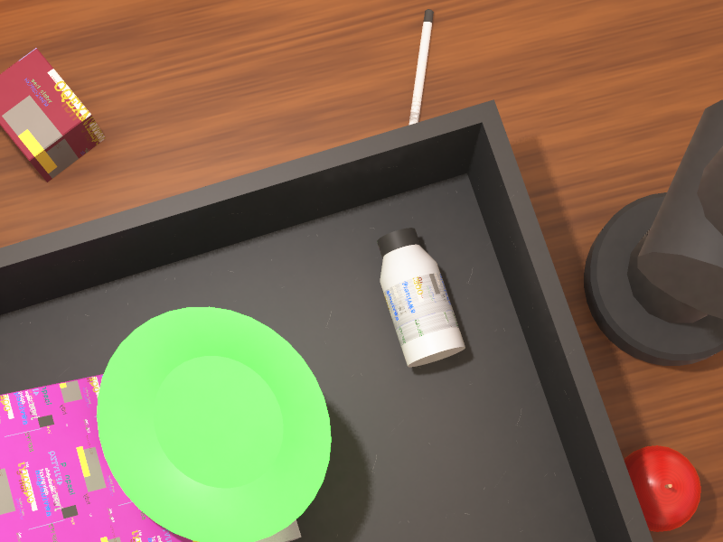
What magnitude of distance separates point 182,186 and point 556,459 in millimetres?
350

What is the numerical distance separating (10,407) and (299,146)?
30.0 centimetres

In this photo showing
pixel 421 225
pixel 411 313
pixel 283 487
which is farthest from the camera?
pixel 421 225

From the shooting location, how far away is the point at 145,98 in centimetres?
97.6

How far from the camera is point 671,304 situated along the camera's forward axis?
861 millimetres

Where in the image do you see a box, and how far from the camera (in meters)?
[45, 116], 0.914 meters

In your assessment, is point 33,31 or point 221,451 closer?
point 221,451

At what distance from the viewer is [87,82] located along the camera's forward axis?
0.979 metres

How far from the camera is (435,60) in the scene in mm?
984

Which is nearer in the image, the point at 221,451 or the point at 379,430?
the point at 221,451

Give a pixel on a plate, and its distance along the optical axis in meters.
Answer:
(213, 425), 0.823 meters

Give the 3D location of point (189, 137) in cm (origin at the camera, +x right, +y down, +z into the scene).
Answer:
(-13.4, -10.4, 96.9)

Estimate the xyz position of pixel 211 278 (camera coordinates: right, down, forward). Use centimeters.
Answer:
(-11.3, 0.6, 94.2)

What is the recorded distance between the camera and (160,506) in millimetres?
834

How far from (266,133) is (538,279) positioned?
26.6 cm

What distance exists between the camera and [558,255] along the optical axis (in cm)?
95.0

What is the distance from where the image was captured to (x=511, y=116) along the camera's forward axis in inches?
38.36

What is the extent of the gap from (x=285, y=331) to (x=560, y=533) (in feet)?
0.820

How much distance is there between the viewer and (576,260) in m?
0.949
